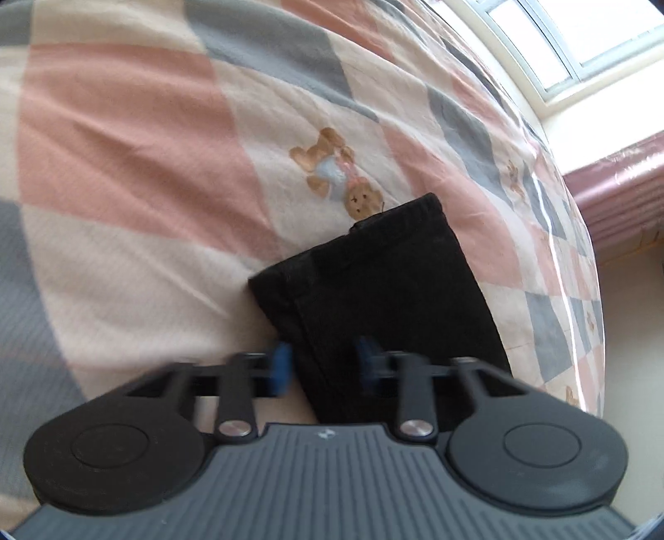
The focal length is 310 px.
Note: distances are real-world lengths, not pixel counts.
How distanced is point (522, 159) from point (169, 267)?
1.835ft

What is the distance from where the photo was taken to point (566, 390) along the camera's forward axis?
35.6cm

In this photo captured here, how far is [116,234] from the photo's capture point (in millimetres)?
105

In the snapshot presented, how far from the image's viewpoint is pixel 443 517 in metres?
0.036

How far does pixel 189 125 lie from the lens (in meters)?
0.135

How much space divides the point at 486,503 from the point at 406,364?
0.185ft

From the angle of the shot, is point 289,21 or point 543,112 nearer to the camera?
point 289,21

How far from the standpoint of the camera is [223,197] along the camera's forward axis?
14.0 cm

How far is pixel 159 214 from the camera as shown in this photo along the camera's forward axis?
0.119 meters

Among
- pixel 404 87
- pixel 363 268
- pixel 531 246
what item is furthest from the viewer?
pixel 531 246

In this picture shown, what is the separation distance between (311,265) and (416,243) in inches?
2.54

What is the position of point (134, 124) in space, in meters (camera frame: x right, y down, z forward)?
(-0.094, -0.069, 0.117)

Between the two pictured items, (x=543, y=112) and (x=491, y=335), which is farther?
(x=543, y=112)

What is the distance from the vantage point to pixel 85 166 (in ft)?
0.326

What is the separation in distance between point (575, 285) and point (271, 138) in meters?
0.676

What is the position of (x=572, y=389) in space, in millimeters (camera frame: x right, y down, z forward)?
(421, 211, 371)

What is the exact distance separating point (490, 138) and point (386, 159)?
262 mm

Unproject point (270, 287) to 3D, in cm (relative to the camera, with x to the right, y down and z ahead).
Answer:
(-2.5, 0.9, 13.5)

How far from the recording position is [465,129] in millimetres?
319

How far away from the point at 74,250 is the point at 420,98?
1.027ft

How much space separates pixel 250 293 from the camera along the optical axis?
5.42 inches

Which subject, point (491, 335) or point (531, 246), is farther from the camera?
point (531, 246)

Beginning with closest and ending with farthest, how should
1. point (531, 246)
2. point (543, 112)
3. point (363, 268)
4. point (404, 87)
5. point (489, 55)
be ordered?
point (363, 268)
point (404, 87)
point (531, 246)
point (489, 55)
point (543, 112)
